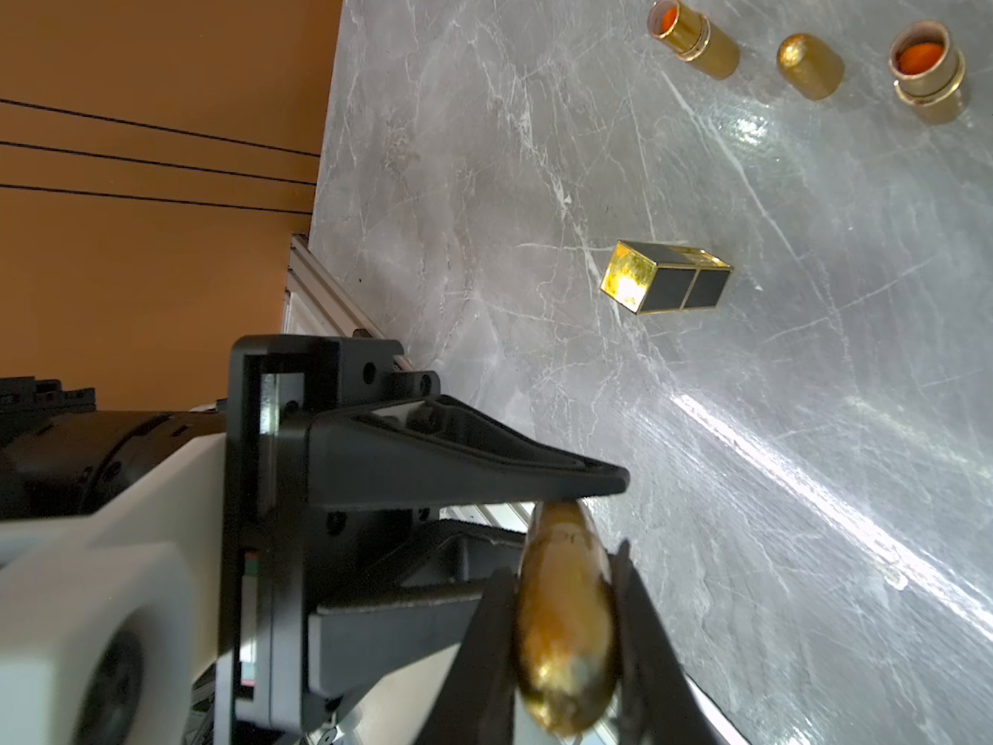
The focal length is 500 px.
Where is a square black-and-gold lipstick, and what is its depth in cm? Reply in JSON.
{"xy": [667, 277], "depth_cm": 21.1}
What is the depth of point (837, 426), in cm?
22.7
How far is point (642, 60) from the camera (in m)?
0.29
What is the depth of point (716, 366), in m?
0.27
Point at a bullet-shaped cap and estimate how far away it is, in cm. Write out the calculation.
Location: (566, 613)
Edge pixels: (516, 619), (615, 619)
Size in the image = 615 − 516 = 99 px
True size ≈ 1.6 cm
Distance from the camera = focal length × true size ÷ size in the image = 500 × 1.6 ÷ 99 = 8.1 cm
